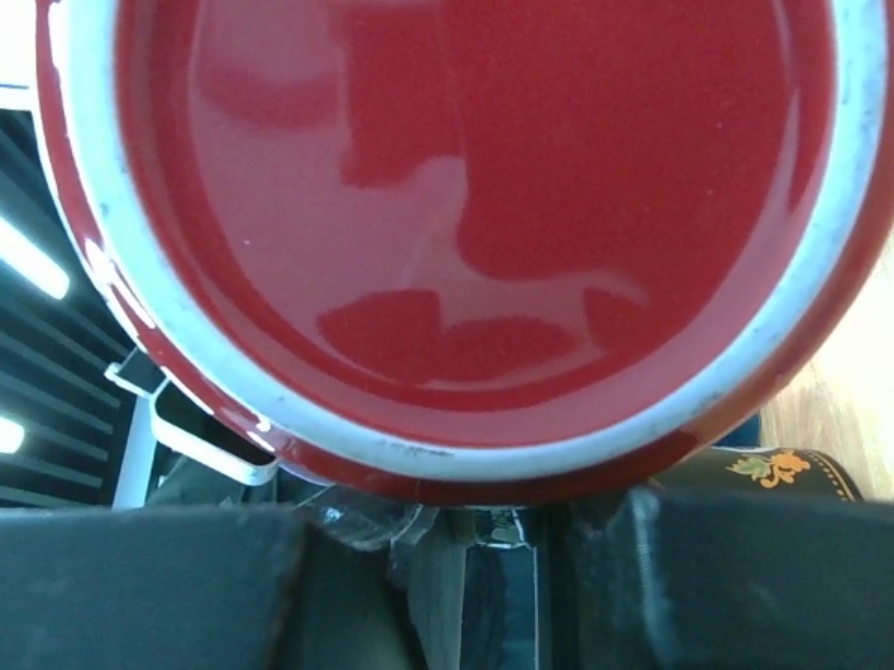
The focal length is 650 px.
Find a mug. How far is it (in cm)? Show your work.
Location: (480, 188)
Edge pixels: (66, 226), (888, 226)
Span in the image = 888 - 66 = 822 px
True span ≈ 9.7 cm
Distance from the camera = focal length * true span / span in the image = 650 * 9.7 / 822 = 7.7 cm
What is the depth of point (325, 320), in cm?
7.9
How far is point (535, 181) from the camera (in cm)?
7.8
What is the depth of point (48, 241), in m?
2.82
